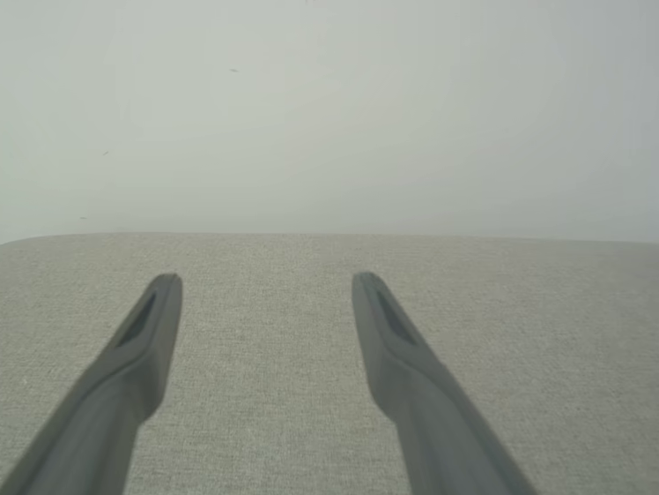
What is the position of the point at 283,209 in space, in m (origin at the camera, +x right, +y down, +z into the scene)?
(-0.074, -0.062, 0.697)

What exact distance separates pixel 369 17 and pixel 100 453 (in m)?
0.617

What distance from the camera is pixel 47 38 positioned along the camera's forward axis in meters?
0.564

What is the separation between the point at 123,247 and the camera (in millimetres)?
456

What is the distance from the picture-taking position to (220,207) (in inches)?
27.34

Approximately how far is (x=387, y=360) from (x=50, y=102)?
2.362ft

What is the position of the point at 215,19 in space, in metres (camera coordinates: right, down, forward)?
(-0.152, -0.306, 0.568)

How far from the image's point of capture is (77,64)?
0.584m

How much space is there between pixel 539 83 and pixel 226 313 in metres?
0.540

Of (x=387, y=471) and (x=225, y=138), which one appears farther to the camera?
(x=225, y=138)

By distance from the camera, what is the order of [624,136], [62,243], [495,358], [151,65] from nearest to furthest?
[495,358] < [62,243] < [151,65] < [624,136]

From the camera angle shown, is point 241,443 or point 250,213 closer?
point 241,443

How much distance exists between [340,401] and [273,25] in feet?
1.657

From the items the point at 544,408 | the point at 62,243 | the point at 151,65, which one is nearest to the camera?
the point at 544,408

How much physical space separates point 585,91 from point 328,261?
0.465 m

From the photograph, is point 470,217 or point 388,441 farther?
point 470,217

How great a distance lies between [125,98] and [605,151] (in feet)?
2.328

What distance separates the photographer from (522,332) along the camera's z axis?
33.6 cm

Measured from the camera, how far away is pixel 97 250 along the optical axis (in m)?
0.445

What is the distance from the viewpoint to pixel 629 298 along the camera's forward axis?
38.7 centimetres

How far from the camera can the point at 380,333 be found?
0.084 m

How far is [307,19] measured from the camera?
0.573 m

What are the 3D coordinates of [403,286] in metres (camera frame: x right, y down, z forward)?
(0.065, 0.034, 0.388)
